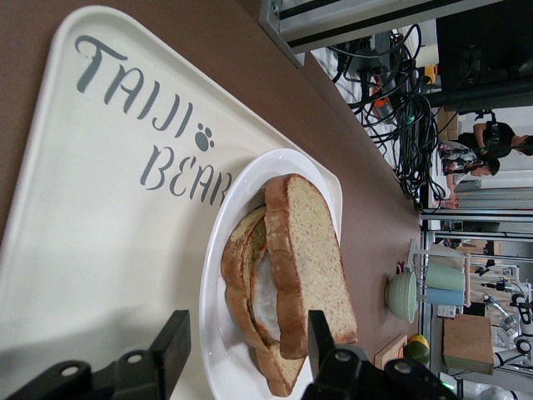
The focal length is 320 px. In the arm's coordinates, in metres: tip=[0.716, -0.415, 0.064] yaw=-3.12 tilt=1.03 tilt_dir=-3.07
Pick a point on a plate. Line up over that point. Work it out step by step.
Plate: pixel (234, 377)
Spot straight below the gripper: (204, 314)
Error right in the image ≈ 0.051 m
Error up in the image ≈ -0.069 m
Image right, in the arm's axes = (cos(yaw), sin(yaw)) = (cos(-3.12), sin(-3.12)) = (-1.000, -0.022)
Image up, in the arm's axes = (-sin(yaw), cos(yaw)) = (0.022, -1.000)
Move = error right × image right + error up × image up = 0.051 × (-1.000, -0.022) + (-0.069) × (0.022, -1.000) = (-0.053, 0.068) m
New position = tip + move = (0.716, -0.415) + (-0.053, 0.068) = (0.663, -0.347) m
Length of the move = √((-0.053)² + 0.068²) = 0.086 m
Lined up before the move (within 0.02 m)? 0.086 ≥ 0.02, so no
